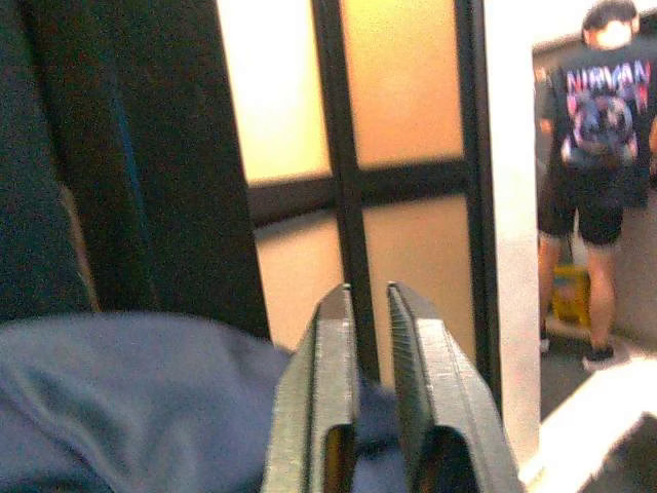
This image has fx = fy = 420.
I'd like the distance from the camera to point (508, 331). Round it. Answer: About 105 centimetres.
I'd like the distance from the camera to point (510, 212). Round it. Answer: About 102 centimetres.
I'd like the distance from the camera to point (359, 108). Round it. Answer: About 85 centimetres.
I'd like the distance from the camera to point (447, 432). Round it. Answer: About 7 centimetres.
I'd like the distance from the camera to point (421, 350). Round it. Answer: About 8 centimetres.
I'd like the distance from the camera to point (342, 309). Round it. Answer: About 9 centimetres.
